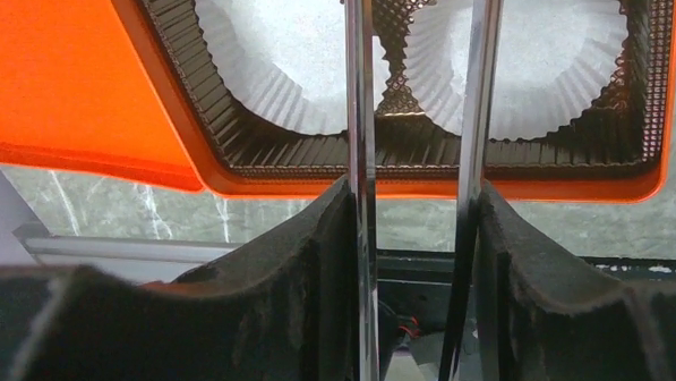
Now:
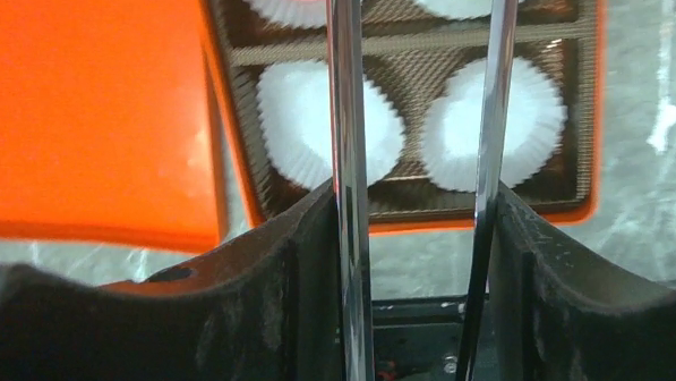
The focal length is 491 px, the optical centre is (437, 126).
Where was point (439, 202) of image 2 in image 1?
[447, 149]
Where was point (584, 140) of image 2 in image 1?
[656, 73]
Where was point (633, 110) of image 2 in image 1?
out of view
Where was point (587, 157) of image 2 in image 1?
[657, 100]
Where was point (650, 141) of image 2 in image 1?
out of view
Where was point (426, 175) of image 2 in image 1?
[425, 113]
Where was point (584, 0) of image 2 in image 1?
out of view
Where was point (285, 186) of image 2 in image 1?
[255, 122]
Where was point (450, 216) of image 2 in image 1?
[450, 174]
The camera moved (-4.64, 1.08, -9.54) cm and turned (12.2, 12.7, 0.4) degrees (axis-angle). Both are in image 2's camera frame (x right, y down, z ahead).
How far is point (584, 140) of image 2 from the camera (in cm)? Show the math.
In image 1: (656, 73)
Lens distortion: small
Corrected for the turn = (656, 73) rotated by (-12.2, -12.7, -0.4) degrees = (535, 177)
Shift in x = 535 − 584 = -49 px
Pixels from centre = 535 − 437 = 98 px
Depth = (focal length × move right − pixels from centre × move ahead) / shift = (491 × (-4.64) − 98 × (-9.54)) / (-49) = (-2278.24 − (-934.92)) / (-49) = -1343.32 / (-49) = 27.4 cm
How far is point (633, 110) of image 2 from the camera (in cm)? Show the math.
In image 1: out of view, so can't triangulate
Depth by eye ≈ 31.3 cm
